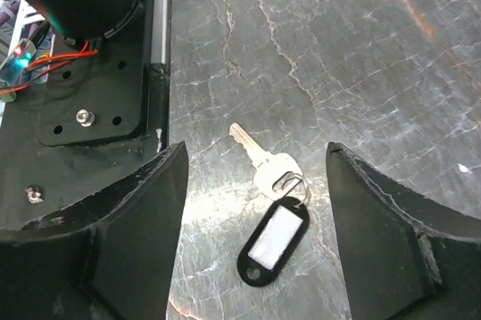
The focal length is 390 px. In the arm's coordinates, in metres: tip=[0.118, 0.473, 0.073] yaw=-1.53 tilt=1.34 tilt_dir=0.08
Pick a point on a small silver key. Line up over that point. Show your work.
Small silver key: pixel (274, 166)
Where the gripper would land: (277, 191)
Error right in the image: about -0.001 m
Error up in the image: about 0.014 m
Image right, in the arm's axes = (cos(yaw), sin(yaw)) = (cos(-1.53), sin(-1.53)) = (0.041, -0.999)
Image up, in the arm's axes = (-sin(yaw), cos(yaw)) = (0.999, 0.041)
Move = error right * image right + error up * image up = -0.001 * (0.041, -0.999) + 0.014 * (0.999, 0.041) = (0.014, 0.002) m
Goal = tip + move = (0.118, 0.473) + (0.014, 0.002) = (0.132, 0.475) m
Length of the move = sqrt(0.014^2 + 0.002^2) = 0.014 m
Lined up before the move (within 0.02 m)? 0.014 < 0.02, so yes
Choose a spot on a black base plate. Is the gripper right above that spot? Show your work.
Black base plate: pixel (97, 84)
Where the gripper would land: (277, 191)
Error right in the image: about -0.114 m
Error up in the image: about 0.071 m
Image right, in the arm's axes = (cos(yaw), sin(yaw)) = (cos(-1.53), sin(-1.53)) = (0.041, -0.999)
Image up, in the arm's axes = (-sin(yaw), cos(yaw)) = (0.999, 0.041)
Move = error right * image right + error up * image up = -0.114 * (0.041, -0.999) + 0.071 * (0.999, 0.041) = (0.066, 0.117) m
Goal = tip + move = (0.118, 0.473) + (0.066, 0.117) = (0.184, 0.590) m
Length of the move = sqrt(0.066^2 + 0.117^2) = 0.134 m
Lined up (within 0.02 m)? 0.134 >= 0.02, so no
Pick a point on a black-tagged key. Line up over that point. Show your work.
Black-tagged key: pixel (282, 228)
Where the gripper would land: (277, 191)
Error right in the image: about 0.002 m
Error up in the image: about -0.020 m
Image right, in the arm's axes = (cos(yaw), sin(yaw)) = (cos(-1.53), sin(-1.53)) = (0.041, -0.999)
Image up, in the arm's axes = (-sin(yaw), cos(yaw)) = (0.999, 0.041)
Move = error right * image right + error up * image up = 0.002 * (0.041, -0.999) + (-0.020) * (0.999, 0.041) = (-0.020, -0.003) m
Goal = tip + move = (0.118, 0.473) + (-0.020, -0.003) = (0.098, 0.470) m
Length of the move = sqrt((-0.020)^2 + (-0.003)^2) = 0.02022 m
Lined up before the move (within 0.02 m)? 0.02022 >= 0.02, so no
